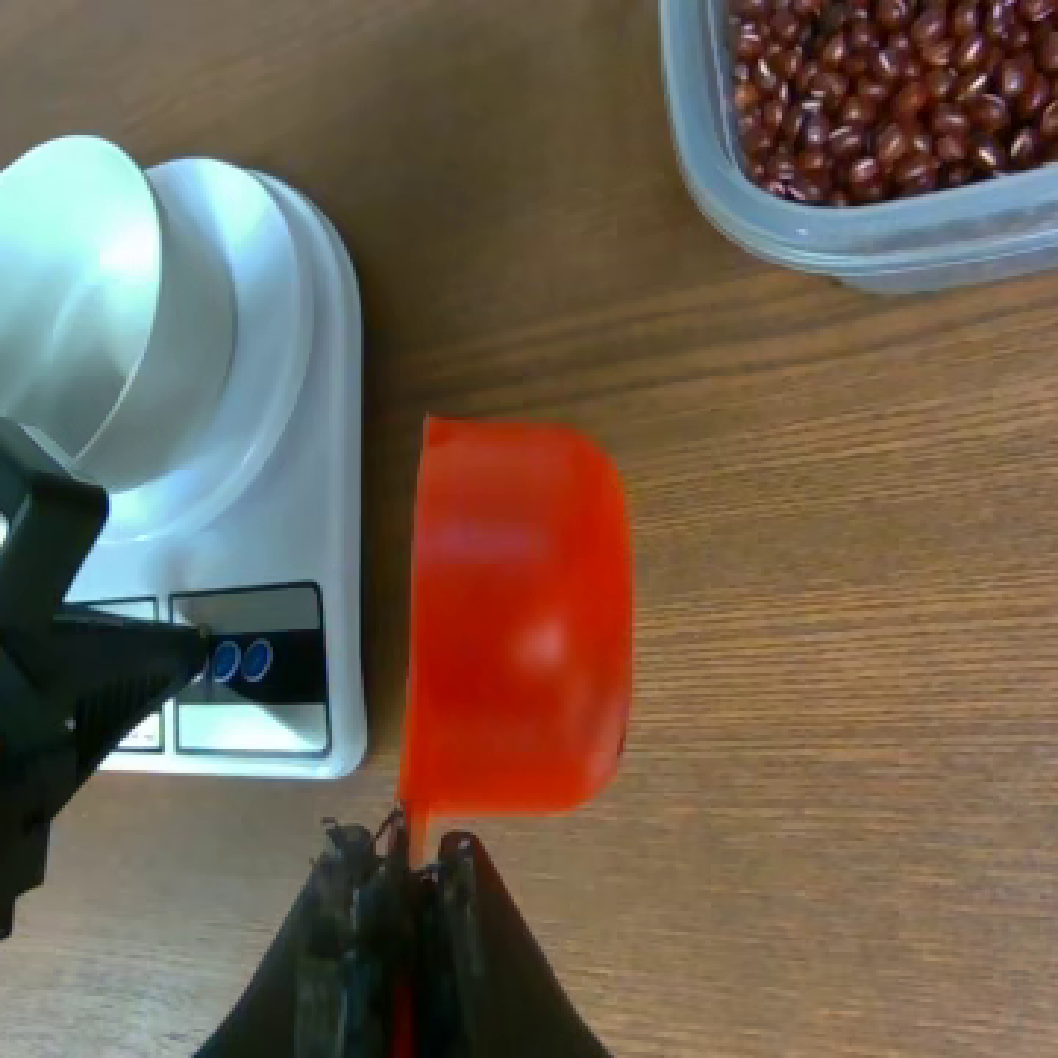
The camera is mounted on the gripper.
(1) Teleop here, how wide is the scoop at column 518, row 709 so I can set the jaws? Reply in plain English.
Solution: The real width of the scoop at column 518, row 709 is roughly 2.3 cm.
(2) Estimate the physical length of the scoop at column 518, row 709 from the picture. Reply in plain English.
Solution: The maximum extent of the scoop at column 518, row 709 is roughly 4.2 cm.
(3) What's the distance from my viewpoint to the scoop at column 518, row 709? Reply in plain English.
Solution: In camera coordinates, the scoop at column 518, row 709 has a depth of 9.6 cm.
